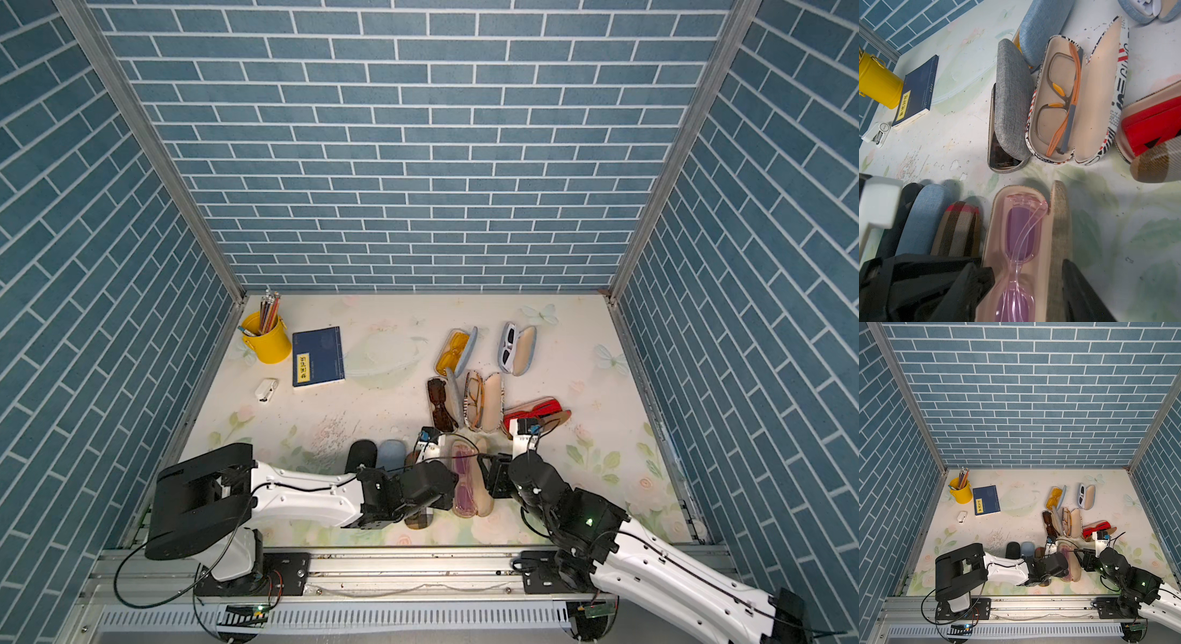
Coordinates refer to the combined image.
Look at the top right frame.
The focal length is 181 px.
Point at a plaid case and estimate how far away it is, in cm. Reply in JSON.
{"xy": [959, 229], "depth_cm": 22.1}
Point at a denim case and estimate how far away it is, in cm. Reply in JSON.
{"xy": [926, 217], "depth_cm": 25.6}
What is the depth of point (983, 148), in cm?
29.8
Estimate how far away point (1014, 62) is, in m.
0.222
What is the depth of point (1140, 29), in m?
0.228
